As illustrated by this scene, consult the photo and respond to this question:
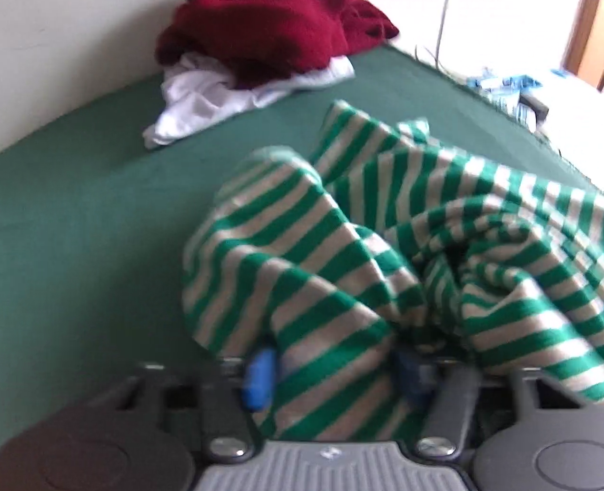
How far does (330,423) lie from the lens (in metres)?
0.116

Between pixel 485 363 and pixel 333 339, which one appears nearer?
pixel 485 363

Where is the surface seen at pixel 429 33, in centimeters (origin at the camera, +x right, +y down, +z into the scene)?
(26.3, -46.0, 62.2)

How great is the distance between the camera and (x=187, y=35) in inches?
13.82

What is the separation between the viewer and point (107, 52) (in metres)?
0.404

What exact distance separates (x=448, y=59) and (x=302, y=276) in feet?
2.624

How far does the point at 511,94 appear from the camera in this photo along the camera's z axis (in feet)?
2.088

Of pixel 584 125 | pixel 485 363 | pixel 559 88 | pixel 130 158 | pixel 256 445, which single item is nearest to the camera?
pixel 256 445

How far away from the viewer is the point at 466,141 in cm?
30.9

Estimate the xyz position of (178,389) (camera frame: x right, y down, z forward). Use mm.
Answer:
(-33, 38, 84)

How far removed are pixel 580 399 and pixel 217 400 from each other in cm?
9.3

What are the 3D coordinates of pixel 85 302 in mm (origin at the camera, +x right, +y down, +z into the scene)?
(-163, 41, 226)

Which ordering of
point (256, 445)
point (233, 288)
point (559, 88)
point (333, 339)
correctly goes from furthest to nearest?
point (559, 88), point (233, 288), point (333, 339), point (256, 445)

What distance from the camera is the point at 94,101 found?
446mm

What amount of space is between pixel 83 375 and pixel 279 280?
0.543 feet

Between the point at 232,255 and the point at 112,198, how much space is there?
0.707 ft

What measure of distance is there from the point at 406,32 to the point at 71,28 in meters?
0.609

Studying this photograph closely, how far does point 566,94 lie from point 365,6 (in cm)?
64.7

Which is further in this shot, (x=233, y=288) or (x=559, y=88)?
(x=559, y=88)

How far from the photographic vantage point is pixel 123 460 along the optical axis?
5.2cm

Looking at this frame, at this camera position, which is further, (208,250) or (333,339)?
(208,250)

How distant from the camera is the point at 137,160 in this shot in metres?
0.330

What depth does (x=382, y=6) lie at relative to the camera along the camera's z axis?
54.2 centimetres
